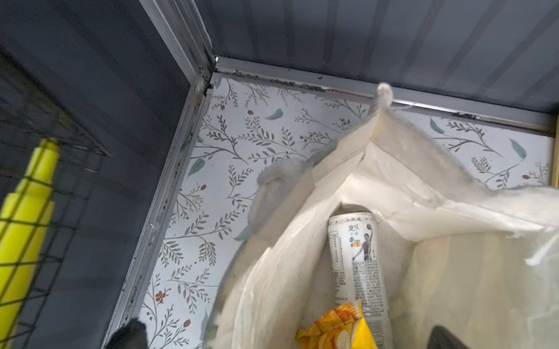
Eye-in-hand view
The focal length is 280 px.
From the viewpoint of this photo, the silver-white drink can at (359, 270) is 29.4 centimeters away.
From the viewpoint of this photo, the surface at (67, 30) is 26.6 centimeters away.
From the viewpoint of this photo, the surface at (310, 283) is 33.8 centimeters away.
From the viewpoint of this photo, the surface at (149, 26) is 37.6 centimeters away.
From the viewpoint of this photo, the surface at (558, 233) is 13.3 centimeters away.
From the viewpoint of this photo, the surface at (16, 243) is 11.1 centimeters away.
